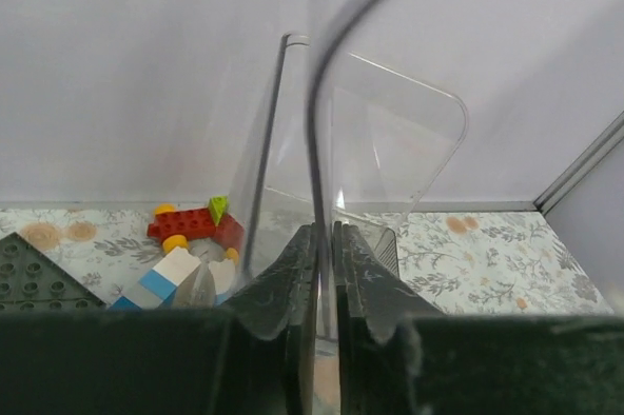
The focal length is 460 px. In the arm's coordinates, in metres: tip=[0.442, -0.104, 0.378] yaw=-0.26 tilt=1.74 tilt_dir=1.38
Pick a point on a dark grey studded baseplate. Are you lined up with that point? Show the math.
Dark grey studded baseplate: pixel (8, 280)
Spot straight below the gripper: below the image
Gap right in the image: about -0.201 m
Gap up in the image: about 0.169 m
Image right, in the arm's axes = (cos(yaw), sin(yaw)) = (cos(-0.26), sin(-0.26)) = (0.966, -0.257)
Image up, in the arm's axes = (-sin(yaw), cos(yaw)) = (0.257, 0.966)
Move = gap right * image right + gap up * image up = -0.201 * (0.966, -0.257) + 0.169 * (0.257, 0.966) = (-0.151, 0.215) m
Goal = tip + move = (0.442, -0.104) + (-0.151, 0.215) = (0.291, 0.111) m
Length of the move = sqrt((-0.151)^2 + 0.215^2) = 0.263 m
Lined up (within 0.02 m)? 0.263 >= 0.02, so no
